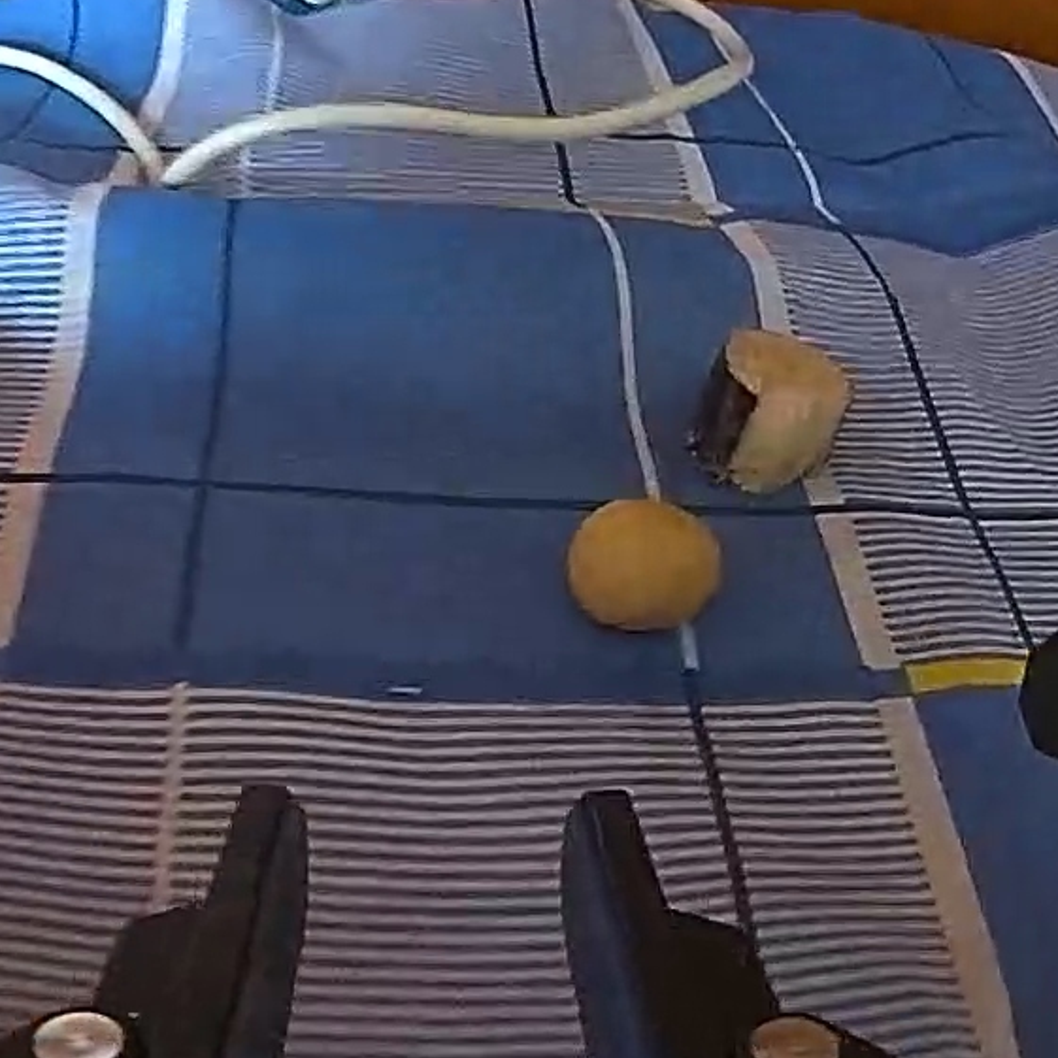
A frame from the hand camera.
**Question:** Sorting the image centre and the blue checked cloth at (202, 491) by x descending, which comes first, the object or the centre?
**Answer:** The centre.

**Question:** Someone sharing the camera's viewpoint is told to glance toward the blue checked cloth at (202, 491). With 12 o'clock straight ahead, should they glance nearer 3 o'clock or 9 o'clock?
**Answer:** 9 o'clock.

